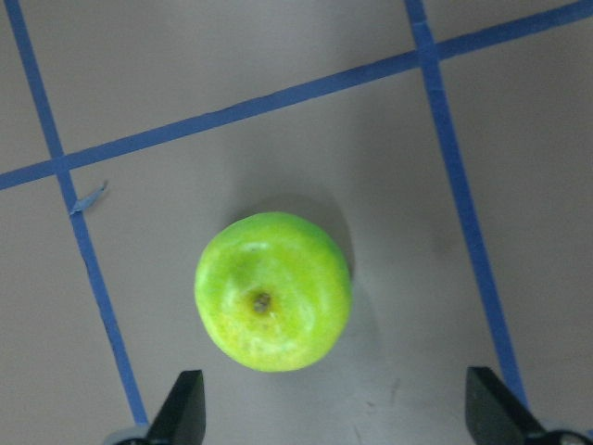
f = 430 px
Could a parallel gripper set to 0.04 meters close around the lime green apple? Yes or no? no
Depth estimate for the lime green apple, please. I need it in meters. Roughly is fine. Leave out the unit. 0.21
